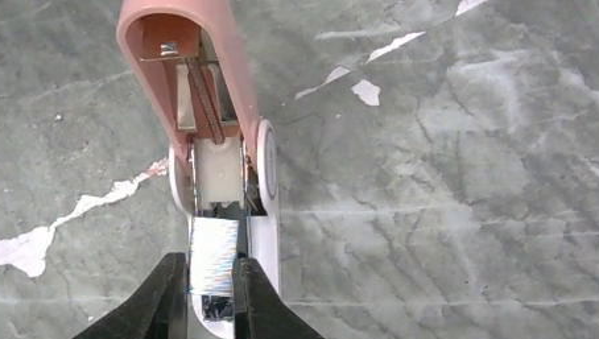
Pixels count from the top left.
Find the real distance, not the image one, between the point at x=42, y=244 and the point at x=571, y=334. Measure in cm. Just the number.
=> 16.8
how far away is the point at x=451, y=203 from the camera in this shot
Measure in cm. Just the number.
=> 17.4
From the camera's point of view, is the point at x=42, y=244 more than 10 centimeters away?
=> yes
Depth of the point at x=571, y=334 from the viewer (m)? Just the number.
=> 0.171
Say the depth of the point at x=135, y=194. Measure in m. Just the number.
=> 0.183
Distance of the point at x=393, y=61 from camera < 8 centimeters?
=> no
